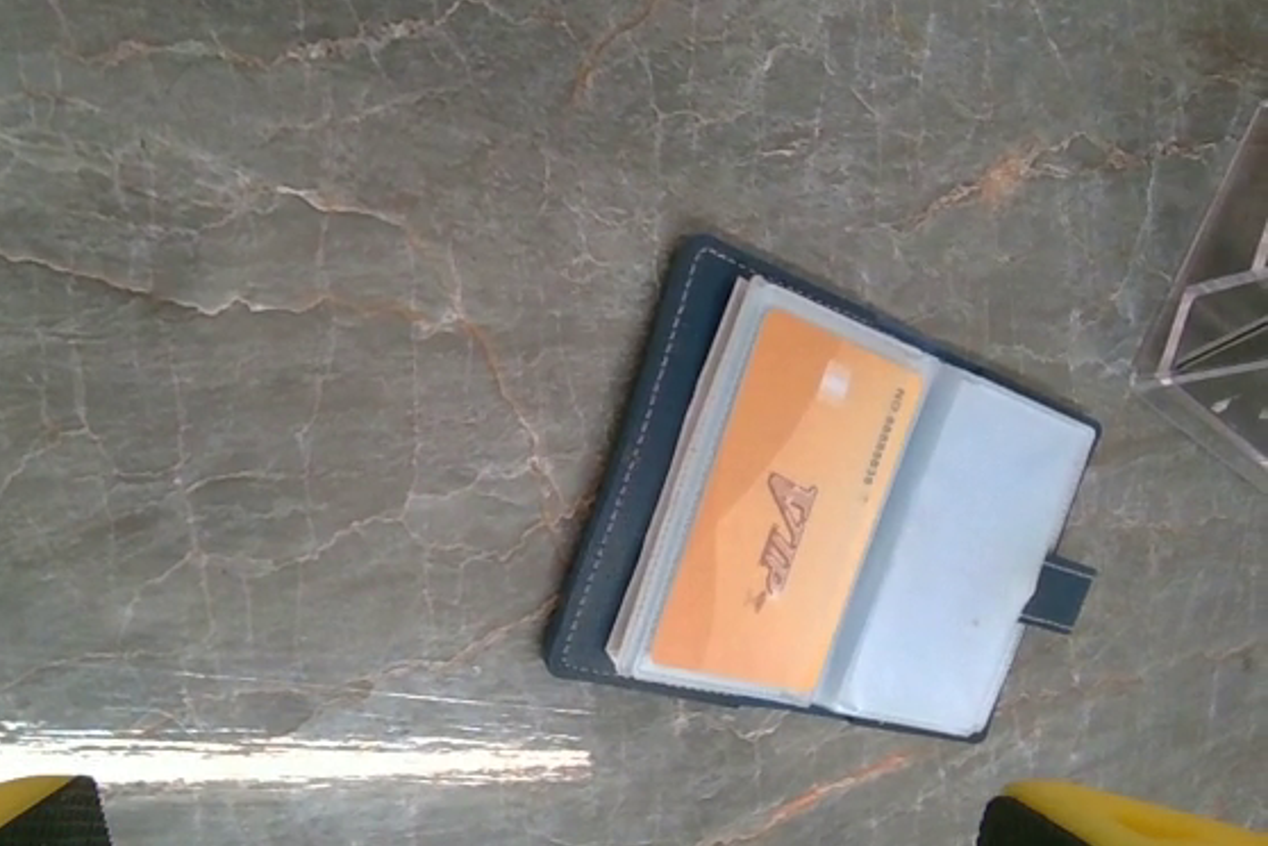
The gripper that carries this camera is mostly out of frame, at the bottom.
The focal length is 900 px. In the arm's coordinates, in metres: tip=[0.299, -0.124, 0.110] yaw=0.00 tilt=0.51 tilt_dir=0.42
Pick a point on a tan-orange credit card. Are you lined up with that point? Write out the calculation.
Tan-orange credit card: at (821, 419)
Spot straight below the gripper: (321, 555)
Gap right in the image ≈ 0.117 m
Gap up in the image ≈ 0.019 m
Image right, in the arm's axes = (cos(yaw), sin(yaw)) = (cos(0.00), sin(0.00)) = (1.000, 0.000)
Image up, in the arm's axes = (-sin(yaw), cos(yaw)) = (0.000, 1.000)
Move = gap right * image right + gap up * image up = 0.117 * (1.000, 0.000) + 0.019 * (0.000, 1.000) = (0.117, 0.019) m
New position = tip + move = (0.299, -0.124) + (0.117, 0.019) = (0.416, -0.105) m
Distance to move = sqrt(0.117^2 + 0.019^2) = 0.119 m
Lined up (within 0.02 m)? 0.119 >= 0.02, so no
